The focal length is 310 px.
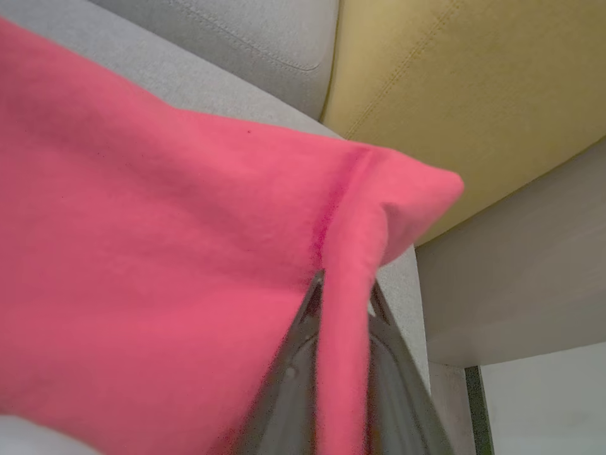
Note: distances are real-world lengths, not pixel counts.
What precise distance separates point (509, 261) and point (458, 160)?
0.180 metres

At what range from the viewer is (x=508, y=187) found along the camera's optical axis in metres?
0.438

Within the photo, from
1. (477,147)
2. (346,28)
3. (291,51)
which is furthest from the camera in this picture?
(346,28)

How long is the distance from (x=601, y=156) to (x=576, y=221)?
0.092m

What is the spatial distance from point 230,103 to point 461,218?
0.404 meters

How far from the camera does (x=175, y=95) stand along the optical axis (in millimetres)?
261

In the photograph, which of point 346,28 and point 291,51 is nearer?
point 291,51

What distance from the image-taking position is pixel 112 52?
25.8 centimetres

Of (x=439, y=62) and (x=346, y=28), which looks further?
(x=346, y=28)

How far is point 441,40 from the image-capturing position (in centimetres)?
31.7

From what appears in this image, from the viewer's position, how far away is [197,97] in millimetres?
277

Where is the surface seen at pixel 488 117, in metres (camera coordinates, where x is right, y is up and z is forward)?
(0.219, 0.131, 0.353)

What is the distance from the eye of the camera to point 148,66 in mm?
270

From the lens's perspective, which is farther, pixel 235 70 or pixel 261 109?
pixel 235 70

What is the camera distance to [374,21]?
16.50 inches

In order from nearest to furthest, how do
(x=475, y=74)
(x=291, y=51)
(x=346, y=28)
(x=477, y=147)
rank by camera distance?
(x=475, y=74), (x=477, y=147), (x=291, y=51), (x=346, y=28)

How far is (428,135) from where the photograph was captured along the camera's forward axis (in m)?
0.384

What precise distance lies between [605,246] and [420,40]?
0.331 m

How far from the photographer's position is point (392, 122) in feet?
1.279

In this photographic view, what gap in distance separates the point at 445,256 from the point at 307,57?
1.326ft

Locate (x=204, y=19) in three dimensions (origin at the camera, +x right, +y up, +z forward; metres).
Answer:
(-0.110, 0.234, 0.379)

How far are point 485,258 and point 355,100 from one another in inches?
12.68

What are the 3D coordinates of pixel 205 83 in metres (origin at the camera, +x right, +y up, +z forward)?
(-0.087, 0.130, 0.302)
